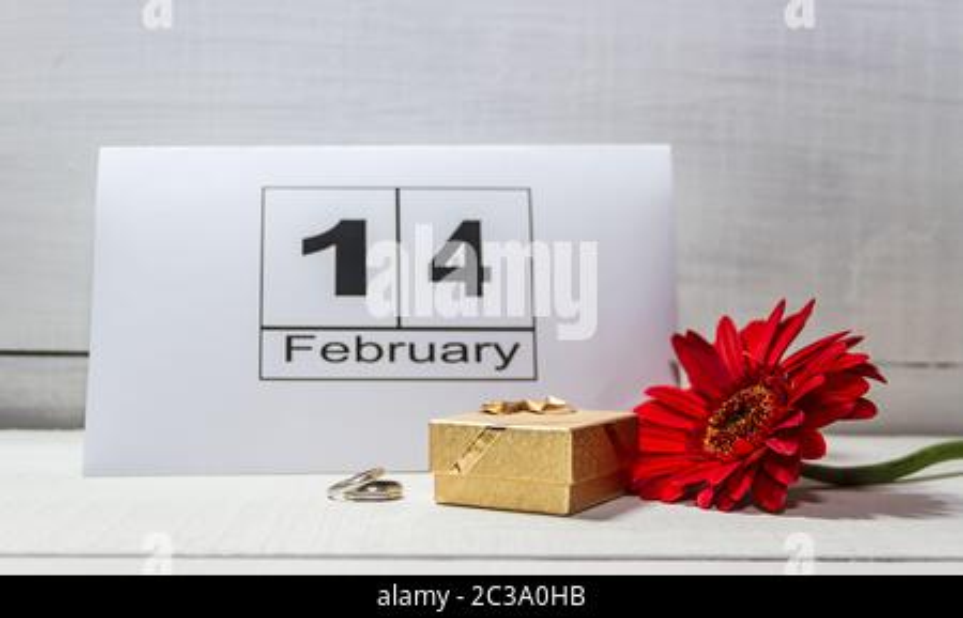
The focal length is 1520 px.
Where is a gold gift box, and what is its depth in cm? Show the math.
Pixel: (531, 460)
Endpoints: (433, 465), (632, 456)
Size in the image = sqrt((632 - 433)^2 + (465 - 456)^2) = 199 px
True size ≈ 6.7 cm
Depth = focal length * true size / size in the image = 1520 * 6.7 / 199 = 51.2 cm
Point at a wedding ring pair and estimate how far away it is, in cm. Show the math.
Pixel: (367, 488)
Endpoints: (328, 490), (403, 488)
Size in the image = sqrt((403 - 328)^2 + (490 - 488)^2) = 75 px
True size ≈ 2.7 cm
Depth = focal length * true size / size in the image = 1520 * 2.7 / 75 = 54.7 cm
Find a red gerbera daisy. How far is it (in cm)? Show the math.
Pixel: (747, 413)
Endpoints: (634, 484), (861, 338)
Size in the image = sqrt((861 - 634)^2 + (484 - 338)^2) = 270 px
True size ≈ 9.5 cm
Depth = focal length * true size / size in the image = 1520 * 9.5 / 270 = 53.5 cm
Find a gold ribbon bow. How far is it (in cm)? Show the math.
Pixel: (529, 407)
Endpoints: (482, 409), (572, 407)
Size in the image = sqrt((572 - 482)^2 + (409 - 407)^2) = 90 px
True size ≈ 3.3 cm
Depth = focal length * true size / size in the image = 1520 * 3.3 / 90 = 55.7 cm
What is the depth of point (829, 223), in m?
0.727
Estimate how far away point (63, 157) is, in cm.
71.7
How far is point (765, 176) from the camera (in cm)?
72.6
